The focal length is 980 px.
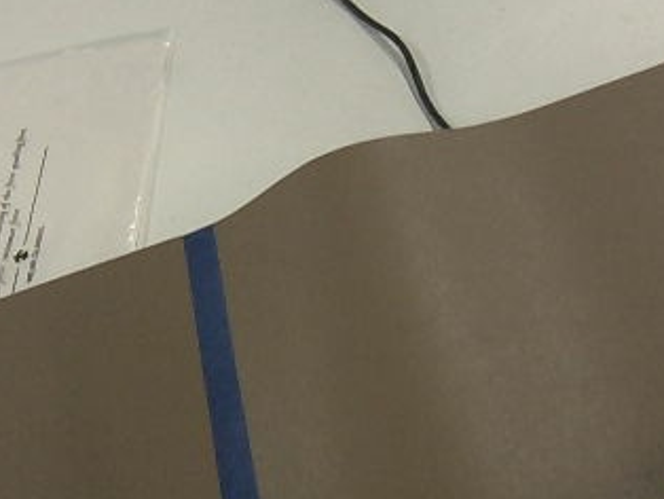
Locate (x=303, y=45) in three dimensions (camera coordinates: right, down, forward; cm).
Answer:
(-1.4, -10.1, 49.6)

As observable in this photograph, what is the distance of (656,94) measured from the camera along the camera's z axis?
280mm

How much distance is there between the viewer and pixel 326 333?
0.265 meters

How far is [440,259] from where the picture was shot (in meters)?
0.268

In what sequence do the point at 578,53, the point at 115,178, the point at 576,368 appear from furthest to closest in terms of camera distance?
the point at 115,178 → the point at 578,53 → the point at 576,368

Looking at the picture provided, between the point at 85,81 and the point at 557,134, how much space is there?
31.5 cm

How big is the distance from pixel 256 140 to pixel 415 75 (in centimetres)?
8.0

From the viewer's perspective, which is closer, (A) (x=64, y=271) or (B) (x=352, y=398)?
(B) (x=352, y=398)

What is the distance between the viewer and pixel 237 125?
1.560 feet

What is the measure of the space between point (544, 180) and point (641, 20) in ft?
0.674

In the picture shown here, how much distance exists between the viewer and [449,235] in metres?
0.272

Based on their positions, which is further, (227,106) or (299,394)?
(227,106)

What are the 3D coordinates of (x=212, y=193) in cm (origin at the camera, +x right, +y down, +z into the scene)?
(-5.5, -2.6, 45.4)

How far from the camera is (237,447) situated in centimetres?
25.3

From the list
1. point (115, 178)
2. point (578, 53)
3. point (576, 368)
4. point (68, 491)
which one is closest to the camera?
point (576, 368)

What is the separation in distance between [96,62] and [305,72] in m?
0.123

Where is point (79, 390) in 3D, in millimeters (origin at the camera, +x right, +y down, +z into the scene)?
(-71, 40, 278)

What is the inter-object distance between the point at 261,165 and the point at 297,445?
22.8 cm

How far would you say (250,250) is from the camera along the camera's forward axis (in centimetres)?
28.8

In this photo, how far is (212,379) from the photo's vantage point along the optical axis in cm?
26.7

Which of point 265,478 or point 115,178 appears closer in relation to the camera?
point 265,478

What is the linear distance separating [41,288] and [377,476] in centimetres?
12.8

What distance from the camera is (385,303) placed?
26.4cm
